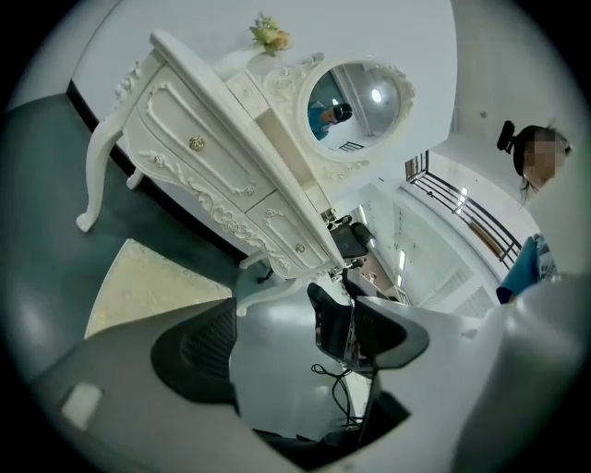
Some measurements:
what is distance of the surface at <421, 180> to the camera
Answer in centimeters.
256.0 centimeters

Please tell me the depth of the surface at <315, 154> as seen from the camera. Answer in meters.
0.632 meters

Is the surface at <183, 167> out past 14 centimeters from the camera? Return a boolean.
True

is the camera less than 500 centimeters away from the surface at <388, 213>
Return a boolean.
True

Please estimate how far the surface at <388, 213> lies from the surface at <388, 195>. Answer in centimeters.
88.4 centimeters

